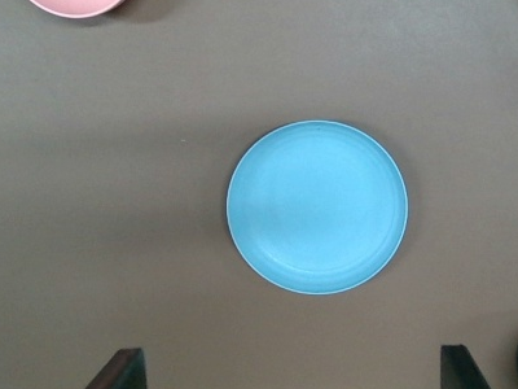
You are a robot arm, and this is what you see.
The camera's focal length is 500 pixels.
Q: What would you say the width of the light blue plate located at (317, 201) is, in cm?
A: I'd estimate 20.4 cm.
Q: what is distance of the light blue plate located at (317, 201) to the camera
Answer in cm.
A: That's 57.2 cm.
